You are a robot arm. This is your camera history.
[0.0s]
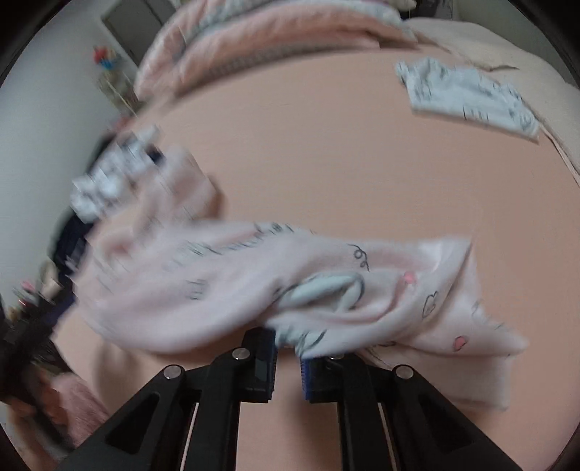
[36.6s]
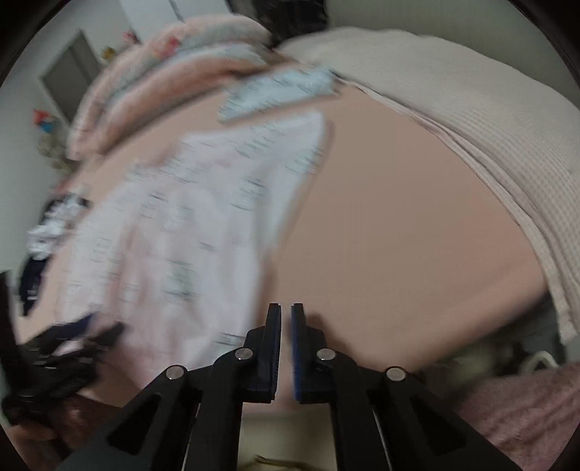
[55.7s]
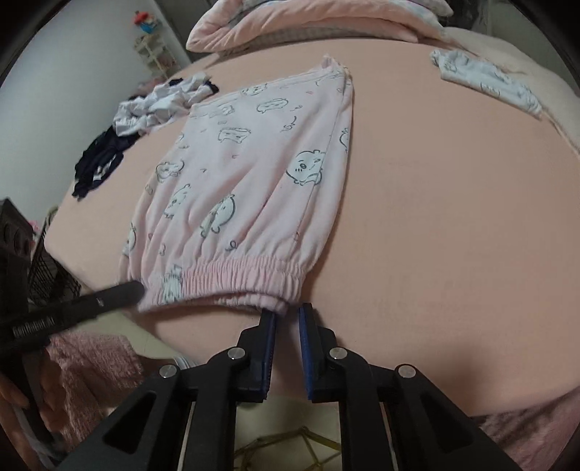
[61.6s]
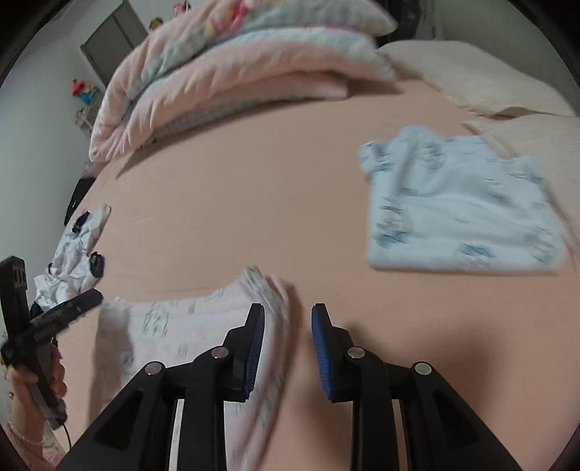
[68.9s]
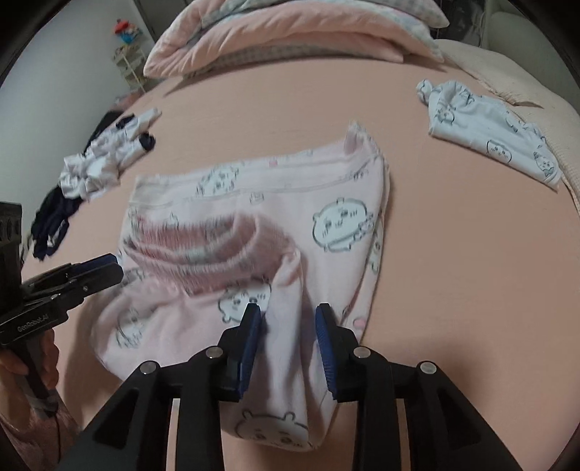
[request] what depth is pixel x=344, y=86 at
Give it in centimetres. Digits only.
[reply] 28.8
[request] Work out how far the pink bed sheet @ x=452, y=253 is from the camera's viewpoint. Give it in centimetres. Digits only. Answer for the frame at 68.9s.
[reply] 12.7
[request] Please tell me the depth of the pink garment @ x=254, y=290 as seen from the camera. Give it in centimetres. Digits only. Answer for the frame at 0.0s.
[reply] 10.6
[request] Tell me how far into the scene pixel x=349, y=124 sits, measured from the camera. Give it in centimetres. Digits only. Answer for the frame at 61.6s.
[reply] 29.1
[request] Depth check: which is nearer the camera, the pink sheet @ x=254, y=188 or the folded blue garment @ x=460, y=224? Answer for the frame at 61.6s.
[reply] folded blue garment
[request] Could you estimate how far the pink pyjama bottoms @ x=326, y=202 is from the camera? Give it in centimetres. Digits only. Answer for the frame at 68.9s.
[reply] 15.2
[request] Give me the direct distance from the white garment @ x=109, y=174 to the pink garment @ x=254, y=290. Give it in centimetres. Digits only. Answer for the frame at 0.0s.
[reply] 49.5
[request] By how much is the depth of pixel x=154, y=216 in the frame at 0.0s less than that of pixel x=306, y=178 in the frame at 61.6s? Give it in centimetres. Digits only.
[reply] 6.9
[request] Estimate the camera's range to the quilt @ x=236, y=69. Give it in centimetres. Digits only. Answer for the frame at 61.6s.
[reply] 30.8
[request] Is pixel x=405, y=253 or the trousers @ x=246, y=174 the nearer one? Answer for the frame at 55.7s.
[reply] pixel x=405, y=253
